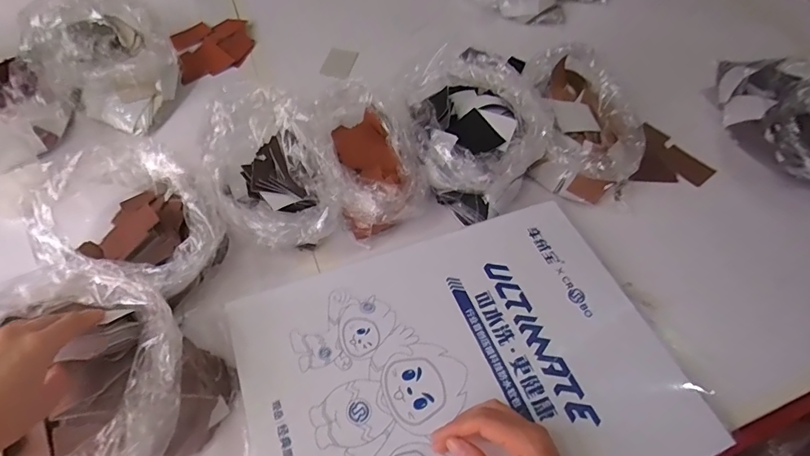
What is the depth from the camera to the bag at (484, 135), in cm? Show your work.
Edge pixels: (472, 47), (472, 224)
True size across the view ≈ 23.1 cm
Size in pixels = 224 − 47 = 177 px
Focal length ≈ 450 px
Depth = focal length × true size / size in pixels = 450 × 23.1 / 177 = 58.7 cm
